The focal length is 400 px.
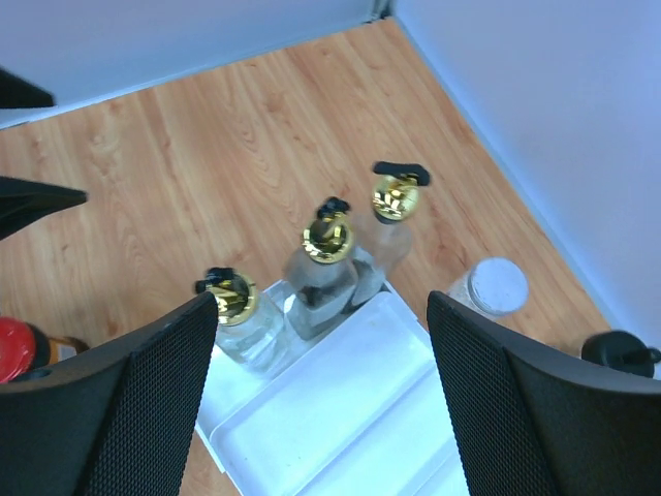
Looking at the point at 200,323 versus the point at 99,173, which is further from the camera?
the point at 99,173

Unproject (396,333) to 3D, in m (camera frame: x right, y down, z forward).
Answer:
(0.088, 0.110, 0.505)

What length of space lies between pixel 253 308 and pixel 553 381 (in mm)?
201

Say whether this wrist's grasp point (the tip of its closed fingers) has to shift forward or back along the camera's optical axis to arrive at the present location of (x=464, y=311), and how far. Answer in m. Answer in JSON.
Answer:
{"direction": "back", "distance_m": 0.032}

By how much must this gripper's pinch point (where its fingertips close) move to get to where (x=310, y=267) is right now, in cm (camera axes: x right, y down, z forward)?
(-1.0, -0.5, 14.2)

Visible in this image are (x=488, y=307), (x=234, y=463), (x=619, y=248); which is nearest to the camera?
(x=488, y=307)

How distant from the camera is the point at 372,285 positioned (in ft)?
1.363

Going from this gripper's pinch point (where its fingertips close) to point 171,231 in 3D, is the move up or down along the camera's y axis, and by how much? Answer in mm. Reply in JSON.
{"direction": "up", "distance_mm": 39}

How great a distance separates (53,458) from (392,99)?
2.183ft

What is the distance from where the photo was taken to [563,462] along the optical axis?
0.221 feet

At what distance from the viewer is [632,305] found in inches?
20.61

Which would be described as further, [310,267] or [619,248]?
[619,248]

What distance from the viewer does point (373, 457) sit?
0.450m

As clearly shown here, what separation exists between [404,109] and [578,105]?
248 mm

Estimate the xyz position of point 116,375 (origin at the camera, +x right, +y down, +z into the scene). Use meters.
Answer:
(-0.041, 0.025, 0.077)

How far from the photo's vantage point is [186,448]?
0.115 metres

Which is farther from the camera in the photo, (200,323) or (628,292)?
(628,292)

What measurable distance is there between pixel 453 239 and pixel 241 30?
496 mm

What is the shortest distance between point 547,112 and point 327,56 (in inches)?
14.04

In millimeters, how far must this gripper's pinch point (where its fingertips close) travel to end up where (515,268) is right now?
306

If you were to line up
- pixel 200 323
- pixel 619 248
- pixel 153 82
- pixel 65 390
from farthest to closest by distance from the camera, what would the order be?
pixel 153 82
pixel 619 248
pixel 200 323
pixel 65 390

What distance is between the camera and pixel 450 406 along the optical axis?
0.123 metres

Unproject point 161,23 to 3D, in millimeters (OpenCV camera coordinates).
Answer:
(-250, -339, 602)

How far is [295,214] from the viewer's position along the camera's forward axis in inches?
22.07

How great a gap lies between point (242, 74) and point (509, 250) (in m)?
0.493

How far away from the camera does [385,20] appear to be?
2.350 feet

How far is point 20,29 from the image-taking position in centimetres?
52.6
